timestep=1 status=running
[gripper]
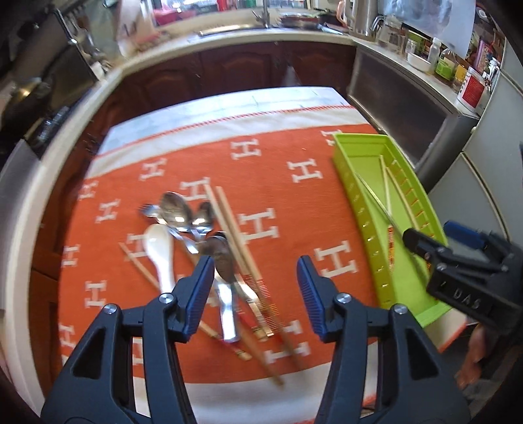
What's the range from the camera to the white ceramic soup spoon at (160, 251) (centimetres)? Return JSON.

{"value_cm": 23.8}

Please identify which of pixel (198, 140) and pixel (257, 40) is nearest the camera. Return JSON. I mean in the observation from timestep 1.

{"value": "pixel (198, 140)"}

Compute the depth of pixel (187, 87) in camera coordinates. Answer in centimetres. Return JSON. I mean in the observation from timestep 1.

{"value_cm": 76.8}

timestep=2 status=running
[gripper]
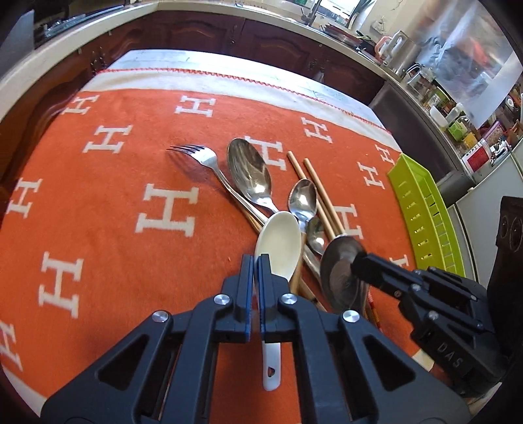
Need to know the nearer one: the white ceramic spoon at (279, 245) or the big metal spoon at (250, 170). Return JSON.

{"value": "white ceramic spoon"}

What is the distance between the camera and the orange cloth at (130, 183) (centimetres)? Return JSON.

{"value_cm": 14.8}

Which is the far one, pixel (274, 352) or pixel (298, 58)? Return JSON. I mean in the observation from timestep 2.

{"value": "pixel (298, 58)"}

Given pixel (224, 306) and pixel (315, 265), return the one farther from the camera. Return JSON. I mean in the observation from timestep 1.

{"value": "pixel (315, 265)"}

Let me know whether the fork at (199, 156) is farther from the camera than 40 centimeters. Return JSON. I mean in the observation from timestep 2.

{"value": false}

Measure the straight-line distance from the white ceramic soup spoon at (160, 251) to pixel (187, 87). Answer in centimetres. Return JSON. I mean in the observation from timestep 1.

{"value_cm": 82.1}

